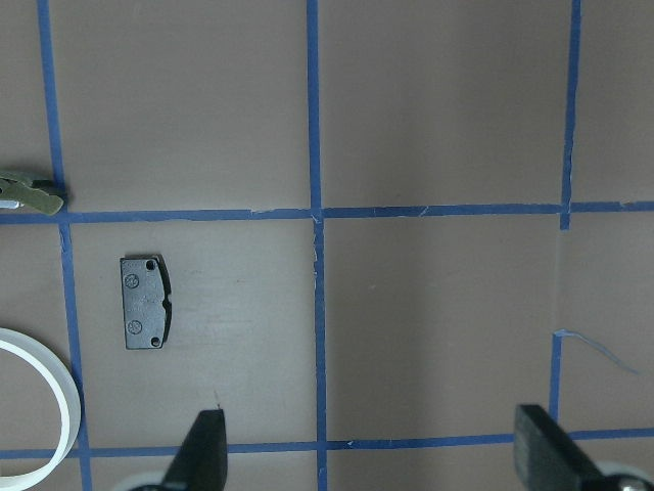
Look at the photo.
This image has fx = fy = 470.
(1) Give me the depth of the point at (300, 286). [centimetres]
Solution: 46.5
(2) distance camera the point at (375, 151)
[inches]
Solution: 17.7
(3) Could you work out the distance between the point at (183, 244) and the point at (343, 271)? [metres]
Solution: 0.157
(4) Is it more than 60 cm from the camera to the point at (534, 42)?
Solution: No.
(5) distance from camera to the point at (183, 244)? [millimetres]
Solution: 455
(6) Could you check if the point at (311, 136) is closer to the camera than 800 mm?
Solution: Yes.
